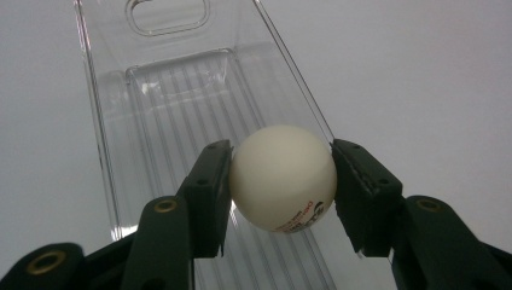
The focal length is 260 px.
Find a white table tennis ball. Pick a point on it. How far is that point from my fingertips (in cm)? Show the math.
Where the fingertips would meet: pixel (278, 162), depth ≈ 11.4 cm
White table tennis ball: pixel (283, 169), depth ≈ 7.6 cm
Ahead = object depth - fingertip depth = 7.6 - 11.4 = -3.8 cm
Right of the fingertips ≈ -0.2 cm
Down from the fingertips ≈ 0.0 cm
Straight-line distance = sqrt(ahead^2 + right^2 + down^2) = sqrt((-3.8)^2 + (-0.2)^2 + 0.0^2) = 3.8 cm
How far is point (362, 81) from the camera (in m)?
0.234
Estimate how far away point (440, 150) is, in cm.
21.5
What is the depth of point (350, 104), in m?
0.223
